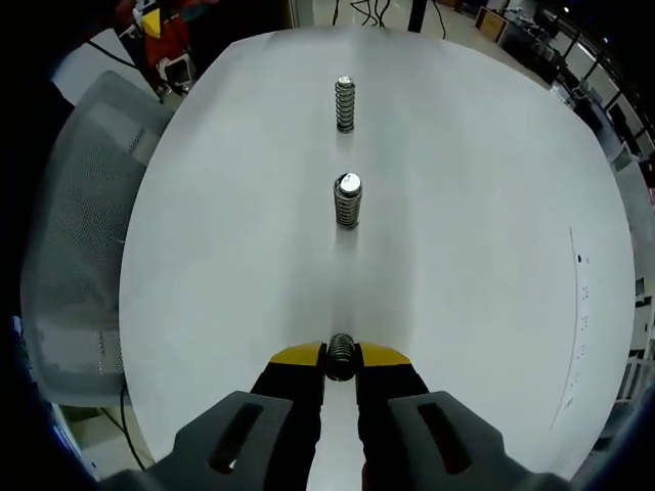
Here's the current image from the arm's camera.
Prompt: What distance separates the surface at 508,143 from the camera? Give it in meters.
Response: Roughly 0.182 m from the viewpoint.

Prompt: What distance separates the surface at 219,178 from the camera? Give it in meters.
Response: Roughly 0.176 m from the viewpoint.

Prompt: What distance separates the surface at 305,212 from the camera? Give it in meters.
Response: Roughly 0.165 m from the viewpoint.

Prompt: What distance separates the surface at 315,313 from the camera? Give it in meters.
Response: Roughly 0.148 m from the viewpoint.

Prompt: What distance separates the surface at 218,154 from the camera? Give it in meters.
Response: Roughly 0.183 m from the viewpoint.

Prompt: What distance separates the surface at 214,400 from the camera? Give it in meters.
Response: Roughly 0.131 m from the viewpoint.

